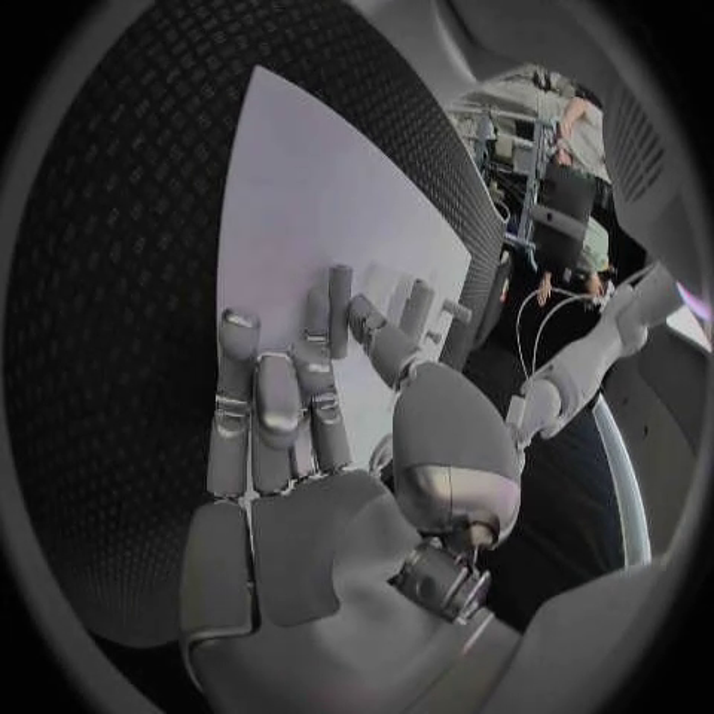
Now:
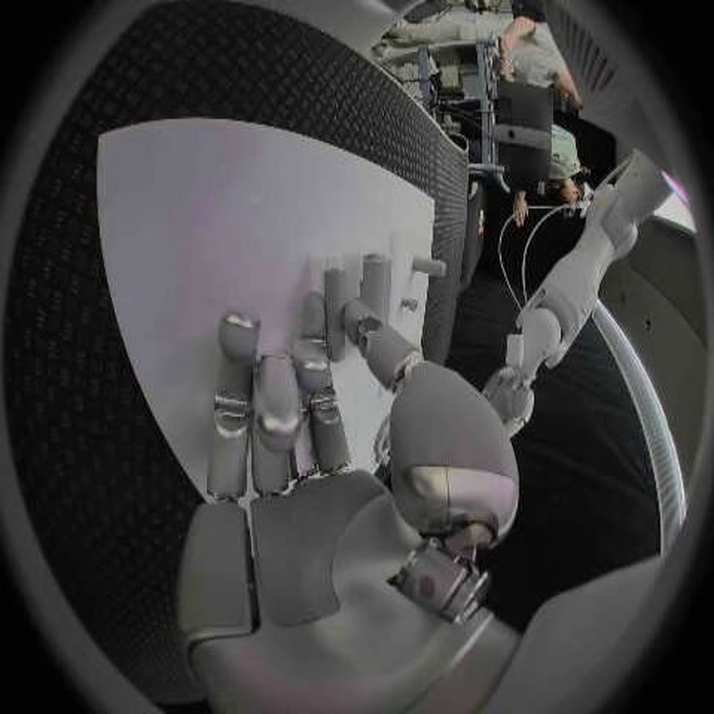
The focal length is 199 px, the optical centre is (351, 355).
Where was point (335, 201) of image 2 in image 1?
[399, 224]
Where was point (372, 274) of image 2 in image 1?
[417, 298]
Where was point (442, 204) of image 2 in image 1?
[475, 260]
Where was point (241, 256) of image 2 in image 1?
[326, 233]
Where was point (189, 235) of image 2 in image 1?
[294, 194]
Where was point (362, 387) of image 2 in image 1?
[377, 395]
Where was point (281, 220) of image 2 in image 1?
[360, 220]
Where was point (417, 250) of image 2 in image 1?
[447, 293]
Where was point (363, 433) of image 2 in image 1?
[366, 441]
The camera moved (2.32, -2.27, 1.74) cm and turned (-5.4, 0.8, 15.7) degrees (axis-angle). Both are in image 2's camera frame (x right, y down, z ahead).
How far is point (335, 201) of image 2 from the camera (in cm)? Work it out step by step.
In image 1: (399, 224)
Lens distortion: too large to triangulate
Estimated depth ≈ 12.9 cm
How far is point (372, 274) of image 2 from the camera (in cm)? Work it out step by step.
In image 1: (417, 298)
Lens distortion: too large to triangulate
Estimated depth ≈ 14.5 cm
